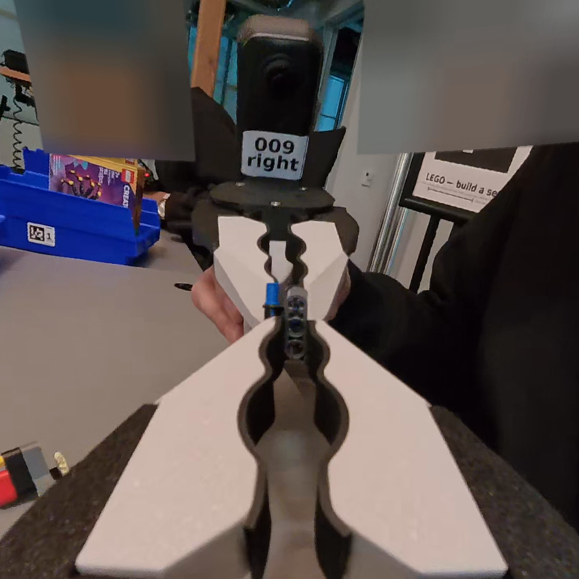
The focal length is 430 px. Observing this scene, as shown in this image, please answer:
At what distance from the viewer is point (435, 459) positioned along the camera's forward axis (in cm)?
7.8

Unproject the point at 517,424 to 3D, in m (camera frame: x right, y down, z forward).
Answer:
(0.148, 0.089, 0.269)

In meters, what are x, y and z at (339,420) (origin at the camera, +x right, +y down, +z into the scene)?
(0.011, 0.029, 0.091)

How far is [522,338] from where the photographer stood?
0.981 feet

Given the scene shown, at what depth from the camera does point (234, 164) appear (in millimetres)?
1463

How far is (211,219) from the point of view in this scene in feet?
0.79

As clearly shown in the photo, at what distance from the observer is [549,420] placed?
254 millimetres

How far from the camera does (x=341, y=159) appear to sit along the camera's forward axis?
14.095 feet

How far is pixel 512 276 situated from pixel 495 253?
2.35 inches

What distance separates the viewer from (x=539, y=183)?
349 millimetres

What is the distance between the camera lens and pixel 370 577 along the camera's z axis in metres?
0.06

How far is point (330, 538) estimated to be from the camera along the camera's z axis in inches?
2.61

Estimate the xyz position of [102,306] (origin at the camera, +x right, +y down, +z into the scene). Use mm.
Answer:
(-206, 24, 483)
